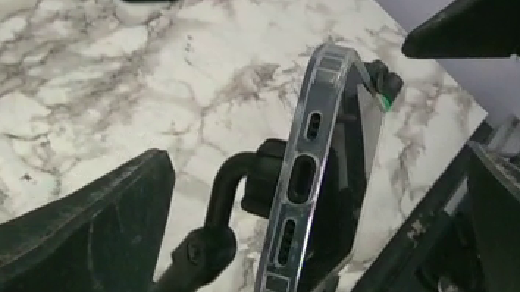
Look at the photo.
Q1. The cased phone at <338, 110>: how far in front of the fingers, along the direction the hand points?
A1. Approx. 1.1cm.

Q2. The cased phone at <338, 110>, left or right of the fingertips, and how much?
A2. 0.5cm to the right.

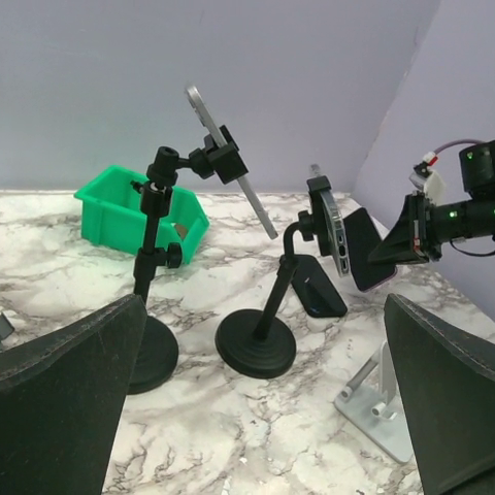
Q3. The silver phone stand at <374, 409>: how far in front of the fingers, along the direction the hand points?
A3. Approx. 8.2cm.

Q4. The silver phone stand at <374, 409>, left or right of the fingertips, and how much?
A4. 11.6cm to the right.

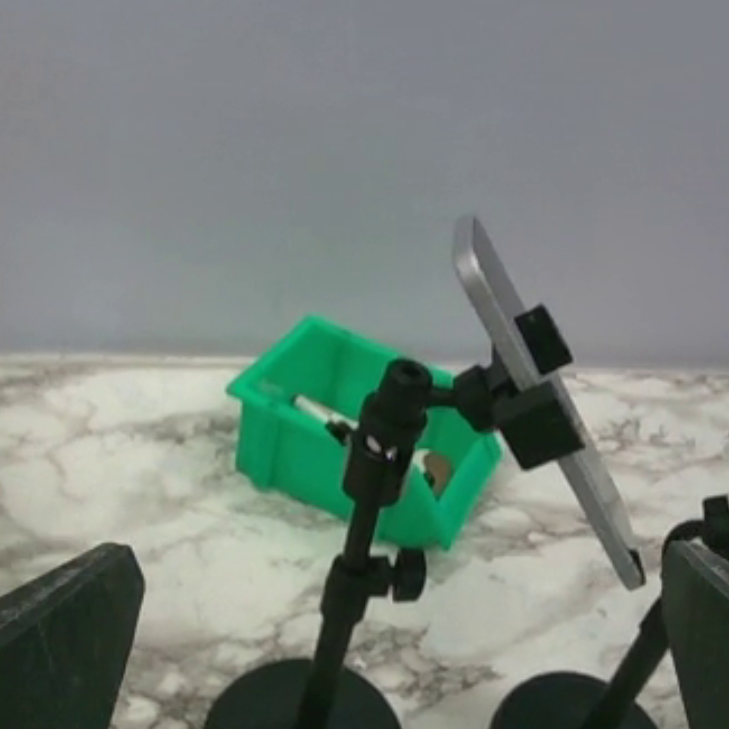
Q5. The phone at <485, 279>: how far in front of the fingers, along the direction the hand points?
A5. Approx. 14.0cm.

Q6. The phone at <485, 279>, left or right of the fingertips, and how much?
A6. 2.1cm to the right.

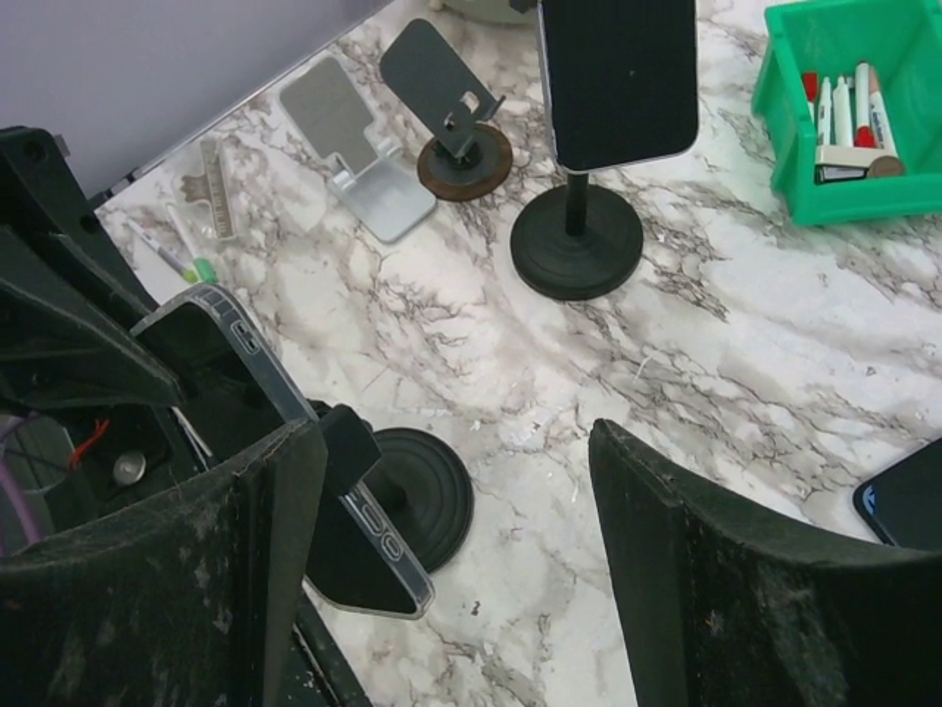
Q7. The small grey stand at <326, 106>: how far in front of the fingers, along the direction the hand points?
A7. Approx. 39.7cm.

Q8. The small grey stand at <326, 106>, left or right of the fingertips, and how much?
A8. 11.9cm to the left.

